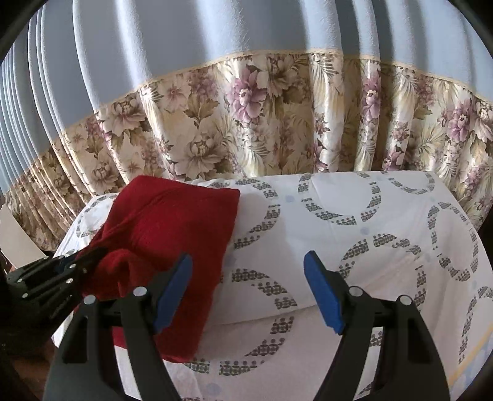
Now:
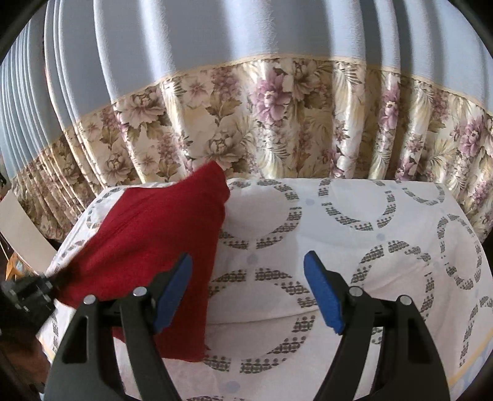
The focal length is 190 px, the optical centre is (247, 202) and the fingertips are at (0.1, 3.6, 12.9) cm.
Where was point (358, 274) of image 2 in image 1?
[341, 271]
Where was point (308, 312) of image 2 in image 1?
[287, 313]
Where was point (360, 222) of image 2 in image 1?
[342, 216]
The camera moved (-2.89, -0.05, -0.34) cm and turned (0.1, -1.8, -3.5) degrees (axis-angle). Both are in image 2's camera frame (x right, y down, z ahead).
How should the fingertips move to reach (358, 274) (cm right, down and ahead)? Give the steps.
In image 1: (341, 271)
Lens distortion: too large to triangulate
Depth by eye: about 21.0 cm
Right of the camera: about 15.0 cm
Down from the camera: about 9.6 cm
Offset = (right, down, depth) - fingertips = (15.0, 9.6, 21.0) - (0.1, 3.6, 12.9) = (14.9, 6.0, 8.1) cm
Is that point where the fingertips would close? no
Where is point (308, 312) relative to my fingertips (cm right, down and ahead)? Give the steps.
In image 1: (287, 313)
Lens distortion: too large to triangulate
Depth by eye: about 18.7 cm
Right of the camera: about 7.2 cm
Down from the camera: about 12.9 cm
Offset = (right, down, depth) - fingertips = (7.2, 12.9, 18.7) - (0.1, 3.6, 12.9) = (7.1, 9.3, 5.8) cm
Is that point where the fingertips would close? no
